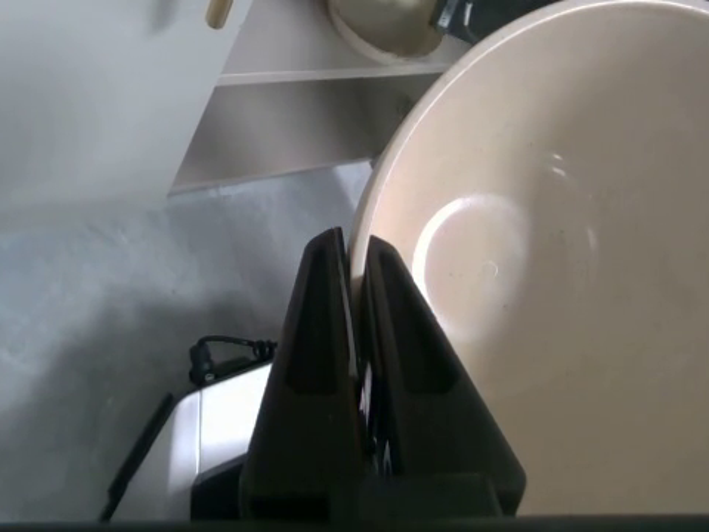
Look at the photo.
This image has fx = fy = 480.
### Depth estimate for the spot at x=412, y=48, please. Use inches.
~19.6 inches

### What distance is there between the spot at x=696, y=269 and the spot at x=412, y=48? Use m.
~0.419 meters

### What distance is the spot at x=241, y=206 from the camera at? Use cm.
~82.3 centimeters

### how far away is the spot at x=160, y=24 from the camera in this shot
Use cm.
~28.5 centimeters

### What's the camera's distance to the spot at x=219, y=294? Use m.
~0.779 meters

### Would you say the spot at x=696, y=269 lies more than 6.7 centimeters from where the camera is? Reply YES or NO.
YES

